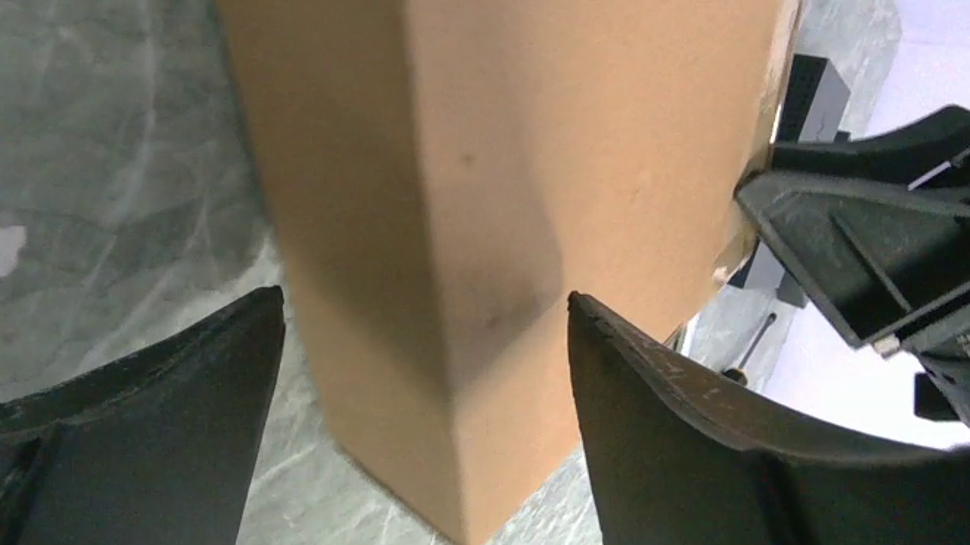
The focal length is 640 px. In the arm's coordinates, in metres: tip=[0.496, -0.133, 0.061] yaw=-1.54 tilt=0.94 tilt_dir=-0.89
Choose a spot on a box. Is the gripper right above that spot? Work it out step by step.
Box: pixel (490, 93)
Where the gripper would land: (423, 302)
Gap right in the image ≈ 0.000 m
Gap up in the image ≈ 0.051 m
Image right, in the arm's axes = (cos(yaw), sin(yaw)) = (cos(-1.54), sin(-1.54)) = (0.031, -1.000)
Image up, in the arm's axes = (-sin(yaw), cos(yaw)) = (1.000, 0.031)
Move = gap right × image right + gap up × image up = 0.000 × (0.031, -1.000) + 0.051 × (1.000, 0.031) = (0.051, 0.002) m
New position = tip + move = (0.496, -0.133) + (0.051, 0.002) = (0.547, -0.131) m
Distance to move = √(0.051² + 0.002²) = 0.051 m
Lined up (within 0.02 m)? 0.051 ≥ 0.02, so no
